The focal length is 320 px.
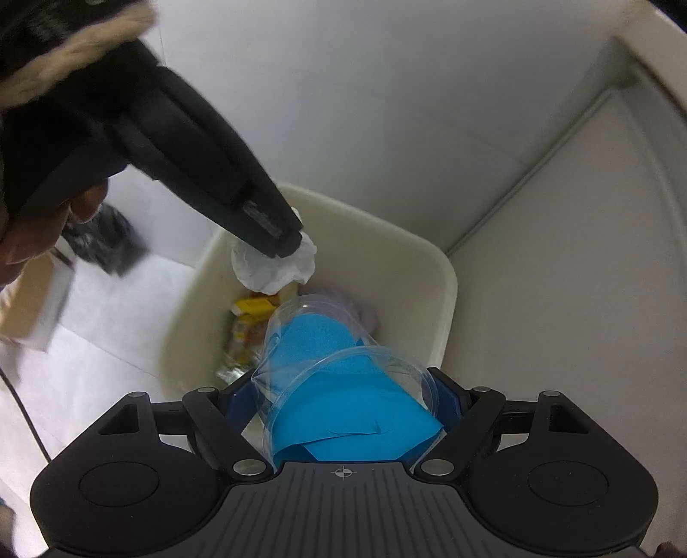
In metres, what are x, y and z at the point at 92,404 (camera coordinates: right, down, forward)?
(-0.582, 0.248, 0.534)

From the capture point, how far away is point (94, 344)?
579mm

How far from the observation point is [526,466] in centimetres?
5.1

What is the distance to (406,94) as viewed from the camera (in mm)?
248

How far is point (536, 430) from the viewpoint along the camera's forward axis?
0.065m

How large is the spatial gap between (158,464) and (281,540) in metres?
0.031

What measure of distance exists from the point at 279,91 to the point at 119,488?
1.061 ft

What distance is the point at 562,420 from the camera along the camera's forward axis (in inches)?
2.84

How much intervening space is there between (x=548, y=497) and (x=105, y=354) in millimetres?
804

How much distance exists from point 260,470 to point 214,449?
1.3cm

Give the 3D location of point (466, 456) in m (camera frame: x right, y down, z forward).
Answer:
(0.026, 0.035, 0.060)

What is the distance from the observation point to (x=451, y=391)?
4.25 inches

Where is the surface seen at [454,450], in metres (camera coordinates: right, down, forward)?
(0.024, 0.034, 0.063)

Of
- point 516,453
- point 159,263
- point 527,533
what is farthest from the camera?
point 159,263

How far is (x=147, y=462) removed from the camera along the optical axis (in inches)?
2.00

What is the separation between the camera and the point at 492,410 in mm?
79

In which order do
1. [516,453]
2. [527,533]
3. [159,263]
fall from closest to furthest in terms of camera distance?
1. [527,533]
2. [516,453]
3. [159,263]

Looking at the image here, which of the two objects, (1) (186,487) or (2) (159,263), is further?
(2) (159,263)

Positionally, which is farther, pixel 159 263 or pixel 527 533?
pixel 159 263

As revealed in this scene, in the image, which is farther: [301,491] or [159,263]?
[159,263]

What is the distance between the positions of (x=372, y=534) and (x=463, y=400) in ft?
0.228

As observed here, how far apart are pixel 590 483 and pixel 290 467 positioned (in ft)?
0.201

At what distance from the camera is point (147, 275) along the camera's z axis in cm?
65.3
